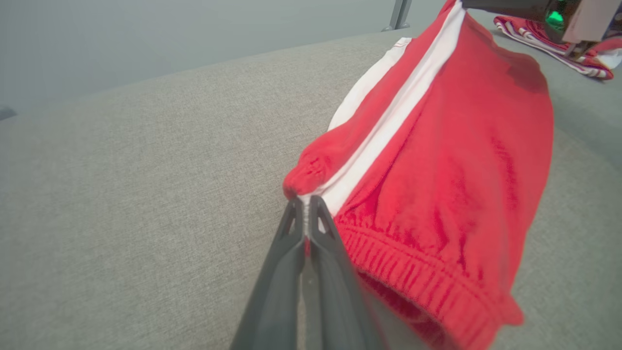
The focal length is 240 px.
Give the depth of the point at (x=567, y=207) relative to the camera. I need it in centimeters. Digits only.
17.3

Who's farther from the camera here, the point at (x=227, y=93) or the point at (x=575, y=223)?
point at (x=227, y=93)

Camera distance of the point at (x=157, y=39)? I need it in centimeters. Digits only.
46.8

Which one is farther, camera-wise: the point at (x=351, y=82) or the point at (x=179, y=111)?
point at (x=351, y=82)

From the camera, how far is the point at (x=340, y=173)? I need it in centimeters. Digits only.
12.9

